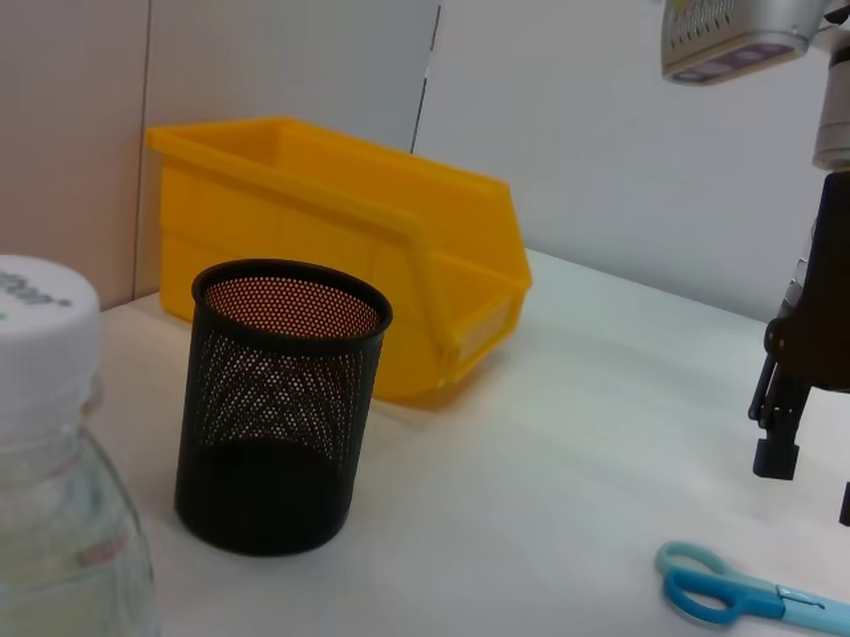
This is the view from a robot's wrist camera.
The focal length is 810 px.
Holding the camera still, in which sideways direction must the scissors be moved to be centred in the image?
Left.
Horizontally in the photo, is the path from the scissors to the bin at (x=360, y=226) to the right or to the left?
Left.
Is the pen holder at (x=282, y=400) down or up from the scissors as it appears in the image?
Up.
